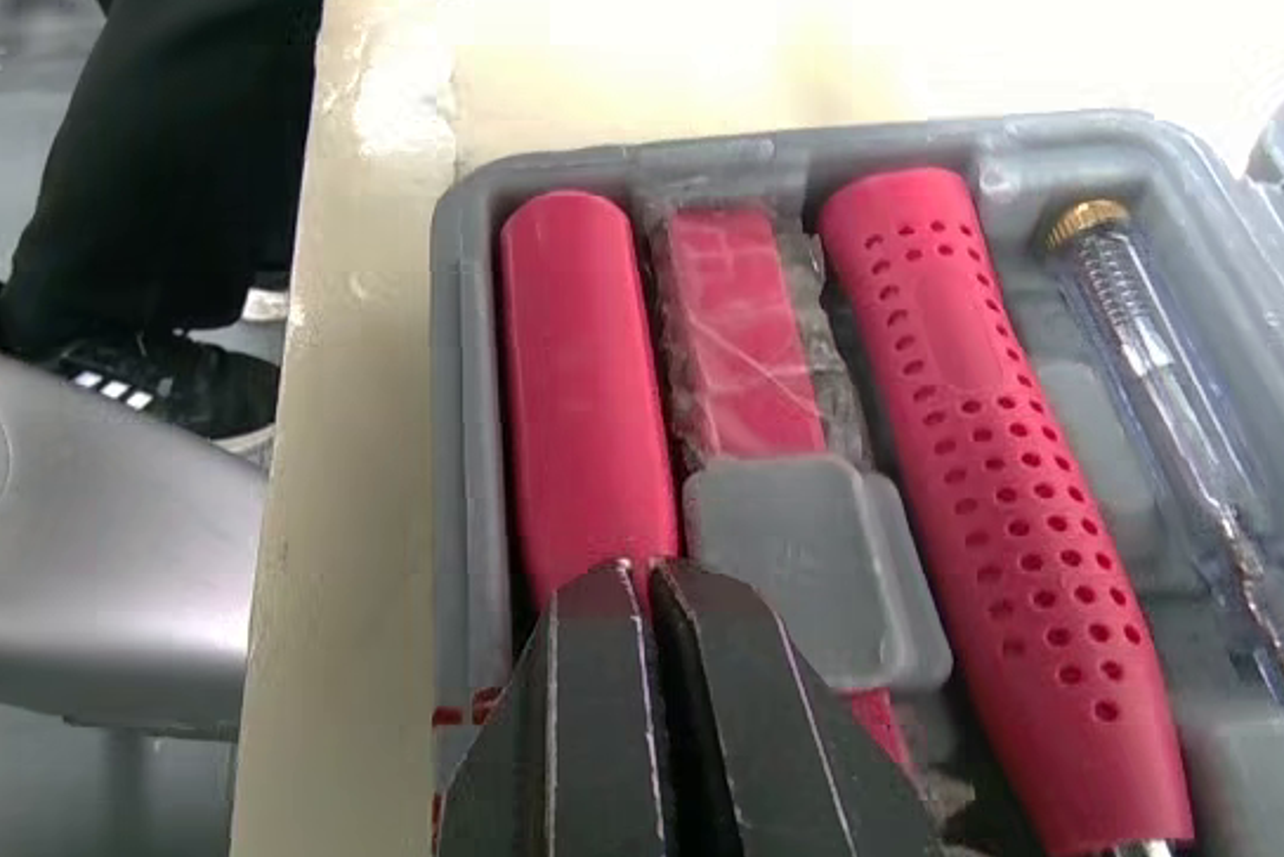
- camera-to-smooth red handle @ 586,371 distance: 0.113 m.
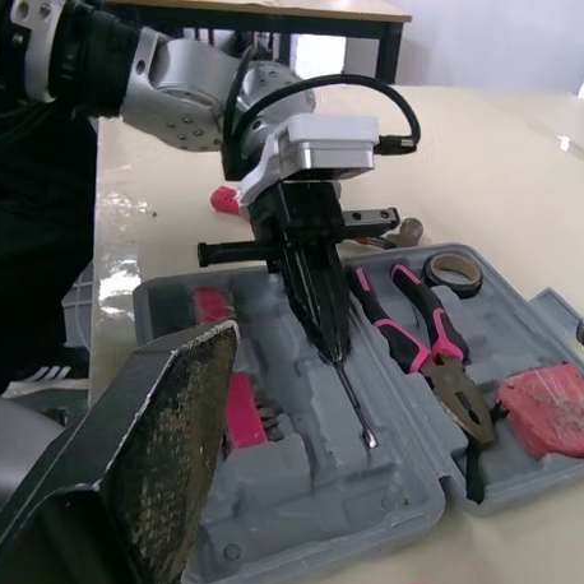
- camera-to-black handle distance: 0.289 m.
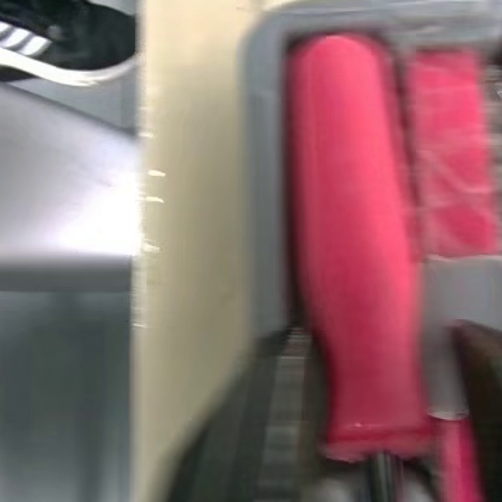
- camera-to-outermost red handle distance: 0.100 m.
